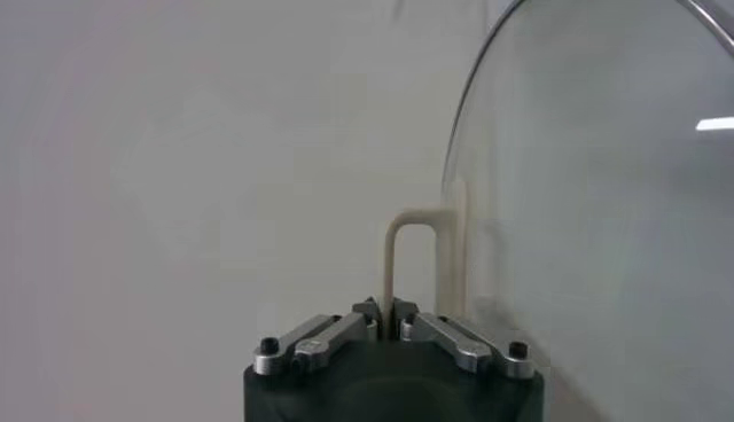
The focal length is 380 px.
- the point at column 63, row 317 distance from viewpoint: 21.3 inches.
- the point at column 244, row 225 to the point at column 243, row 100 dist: 6.5 inches.
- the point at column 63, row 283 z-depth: 21.3 inches.
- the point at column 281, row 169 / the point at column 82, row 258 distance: 12.9 inches.
